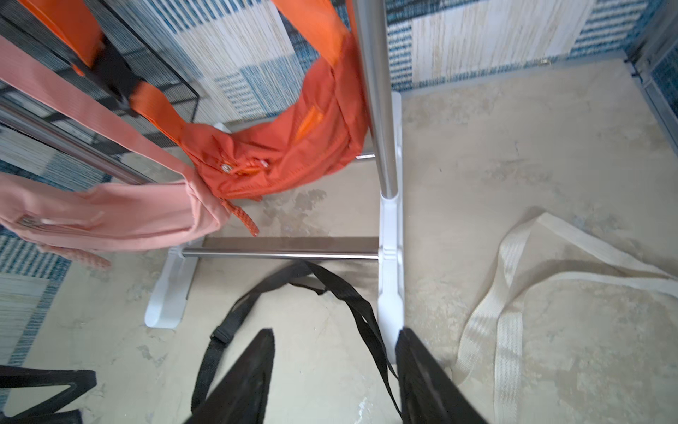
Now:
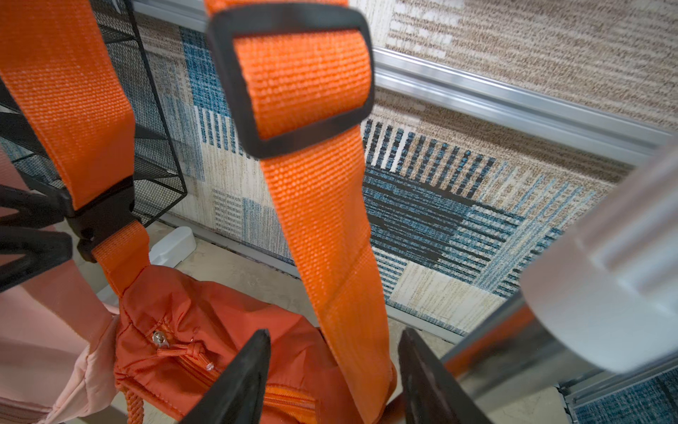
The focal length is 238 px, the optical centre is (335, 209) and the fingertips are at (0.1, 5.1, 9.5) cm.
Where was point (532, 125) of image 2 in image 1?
out of view
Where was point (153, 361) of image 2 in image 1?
[232, 177]
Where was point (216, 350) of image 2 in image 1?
[265, 156]
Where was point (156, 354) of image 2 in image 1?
[230, 176]
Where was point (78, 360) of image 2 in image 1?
[187, 189]
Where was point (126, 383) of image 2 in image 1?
[227, 202]
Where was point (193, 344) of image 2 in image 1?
[248, 160]
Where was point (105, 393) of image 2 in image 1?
[221, 212]
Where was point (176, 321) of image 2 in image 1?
[230, 154]
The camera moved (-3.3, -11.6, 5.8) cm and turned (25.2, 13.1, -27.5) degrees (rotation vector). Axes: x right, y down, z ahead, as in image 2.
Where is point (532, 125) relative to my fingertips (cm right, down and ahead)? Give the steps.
Match in image 1: out of view, so can't triangulate
Depth ~ 21.9 cm
Right of the camera ~ 18.2 cm
Down from the camera ~ -7.2 cm
From the fingertips = (right, down, depth) - fingertips = (18.2, -7.2, 21.9) - (0.1, 5.1, 9.5) = (18.1, -12.3, 12.4) cm
Between the fingers? no
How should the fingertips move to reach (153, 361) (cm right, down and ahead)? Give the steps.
Match in image 1: (232, 177)
Lens distortion: small, but non-square pixels can throw off triangulation
Depth ~ 21.7 cm
Right of the camera ~ -16.6 cm
Down from the camera ~ 12.9 cm
From the fingertips = (right, down, depth) - fingertips = (-16.6, 12.9, 21.7) - (0.1, 5.1, 9.5) = (-16.7, 7.8, 12.2) cm
Between the fingers? no
